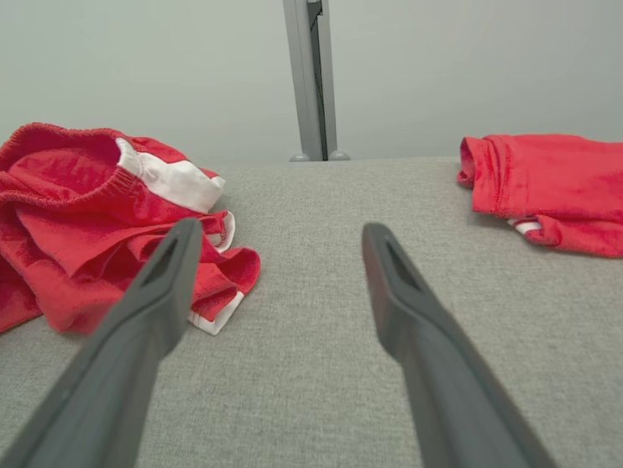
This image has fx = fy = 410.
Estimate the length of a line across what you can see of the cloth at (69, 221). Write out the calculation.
Real span ~ 12.8 cm
Endpoints: (61, 128), (79, 332)
Span in pixels = sqrt((79 - 61)**2 + (332 - 128)**2) = 205 px
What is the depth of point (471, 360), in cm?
7.1
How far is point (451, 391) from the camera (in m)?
0.07
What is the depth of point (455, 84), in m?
0.62
